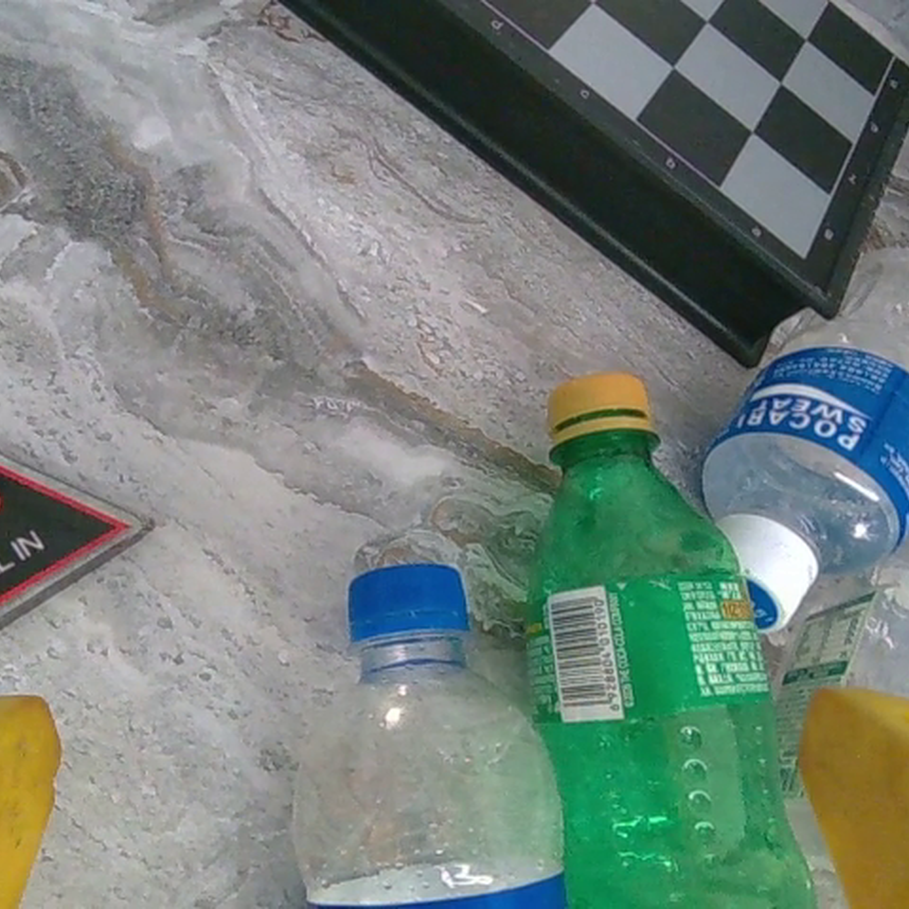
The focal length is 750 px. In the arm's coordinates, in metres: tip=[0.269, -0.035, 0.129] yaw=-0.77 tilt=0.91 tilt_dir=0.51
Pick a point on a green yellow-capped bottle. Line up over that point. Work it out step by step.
Green yellow-capped bottle: at (654, 665)
Where the gripper would land: (274, 758)
Offset right in the picture ≈ 0.077 m
Offset up in the picture ≈ 0.019 m
Picture right, in the arm's axes = (cos(yaw), sin(yaw)) = (cos(-0.77), sin(-0.77)) = (0.718, -0.696)
Picture up, in the arm's axes = (-sin(yaw), cos(yaw)) = (0.696, 0.718)
Move = offset right × picture right + offset up × picture up = 0.077 × (0.718, -0.696) + 0.019 × (0.696, 0.718) = (0.069, -0.040) m
Goal = tip + move = (0.269, -0.035) + (0.069, -0.040) = (0.338, -0.075) m
Length of the move = √(0.069² + (-0.040)²) = 0.080 m
Already lined up (within 0.02 m)? 0.080 ≥ 0.02, so no
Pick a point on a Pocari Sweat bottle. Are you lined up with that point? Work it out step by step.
Pocari Sweat bottle: at (832, 445)
Where the gripper would land: (274, 758)
Offset right in the picture ≈ 0.144 m
Offset up in the picture ≈ 0.083 m
Picture right, in the arm's axes = (cos(yaw), sin(yaw)) = (cos(-0.77), sin(-0.77)) = (0.718, -0.696)
Picture up, in the arm's axes = (-sin(yaw), cos(yaw)) = (0.696, 0.718)
Move = offset right × picture right + offset up × picture up = 0.144 × (0.718, -0.696) + 0.083 × (0.696, 0.718) = (0.161, -0.041) m
Goal = tip + move = (0.269, -0.035) + (0.161, -0.041) = (0.430, -0.076) m
Length of the move = √(0.161² + (-0.041)²) = 0.166 m
Lined up (within 0.02 m)? 0.166 ≥ 0.02, so no
